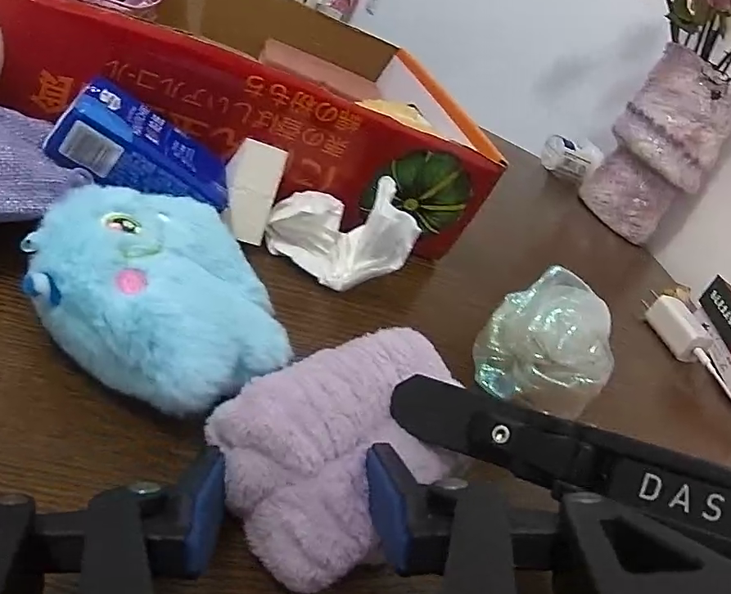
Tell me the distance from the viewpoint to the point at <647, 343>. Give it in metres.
I'd estimate 0.451m.
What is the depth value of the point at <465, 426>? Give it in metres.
It's roughly 0.158m from the lens.
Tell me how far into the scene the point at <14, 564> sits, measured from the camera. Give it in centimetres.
The point at <14, 564> sits about 7.0cm away.
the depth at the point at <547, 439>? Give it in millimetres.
About 150mm from the camera.
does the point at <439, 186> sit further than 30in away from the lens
No
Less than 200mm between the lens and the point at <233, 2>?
No
